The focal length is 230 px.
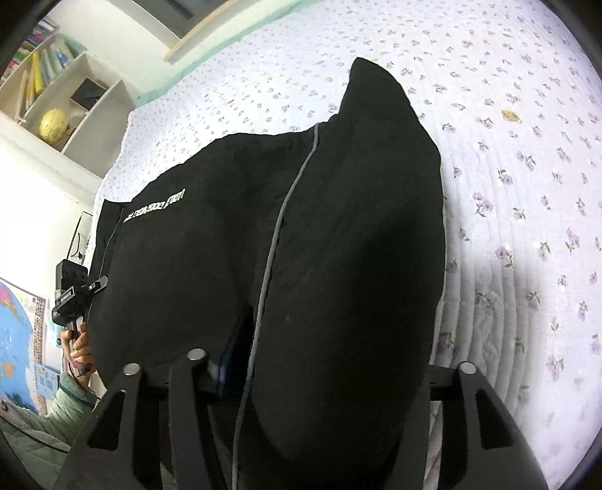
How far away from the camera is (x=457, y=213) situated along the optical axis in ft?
0.430

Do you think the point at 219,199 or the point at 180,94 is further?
the point at 180,94

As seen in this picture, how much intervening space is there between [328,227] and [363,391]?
0.208ft

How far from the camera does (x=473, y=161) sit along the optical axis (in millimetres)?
134

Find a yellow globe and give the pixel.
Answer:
(55, 124)

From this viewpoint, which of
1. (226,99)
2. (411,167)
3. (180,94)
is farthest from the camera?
(180,94)

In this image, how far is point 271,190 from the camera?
0.142 m

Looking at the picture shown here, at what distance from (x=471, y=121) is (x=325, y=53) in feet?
1.018

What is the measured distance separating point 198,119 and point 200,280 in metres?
0.528

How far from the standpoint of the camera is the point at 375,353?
0.066m

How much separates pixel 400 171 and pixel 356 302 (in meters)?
0.060

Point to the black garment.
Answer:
(339, 245)

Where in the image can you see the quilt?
(527, 189)

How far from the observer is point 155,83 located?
31.49 inches

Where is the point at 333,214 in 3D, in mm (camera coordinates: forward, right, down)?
(96, 14, -16)

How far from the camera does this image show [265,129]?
1.018ft

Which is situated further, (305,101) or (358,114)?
(305,101)

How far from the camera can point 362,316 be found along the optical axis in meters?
0.072

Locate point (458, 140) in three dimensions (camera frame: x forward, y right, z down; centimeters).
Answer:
(14.5, 13.3, -9.3)

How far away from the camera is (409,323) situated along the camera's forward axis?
0.224 feet
